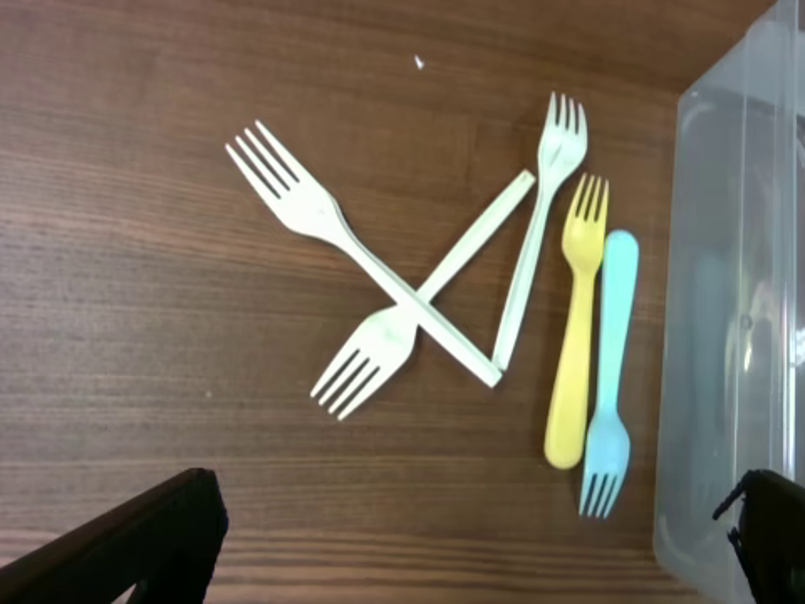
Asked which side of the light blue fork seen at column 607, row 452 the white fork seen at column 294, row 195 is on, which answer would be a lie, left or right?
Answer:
Right.
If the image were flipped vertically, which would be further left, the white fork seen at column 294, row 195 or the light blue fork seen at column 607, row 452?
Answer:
The white fork.
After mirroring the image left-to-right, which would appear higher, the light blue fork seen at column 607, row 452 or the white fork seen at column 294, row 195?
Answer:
The white fork.
